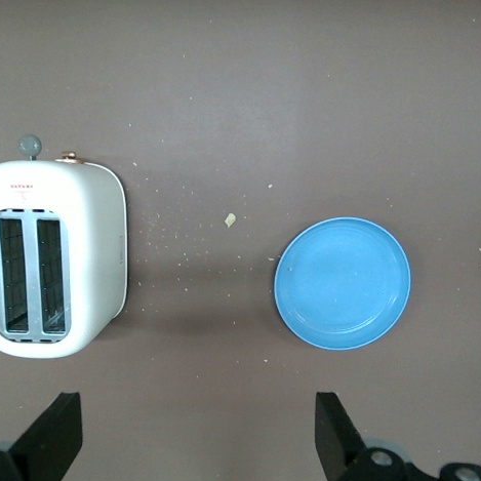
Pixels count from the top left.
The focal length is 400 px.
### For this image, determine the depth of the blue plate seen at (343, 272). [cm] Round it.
around 59cm

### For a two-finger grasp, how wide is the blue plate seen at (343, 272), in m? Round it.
around 0.19m

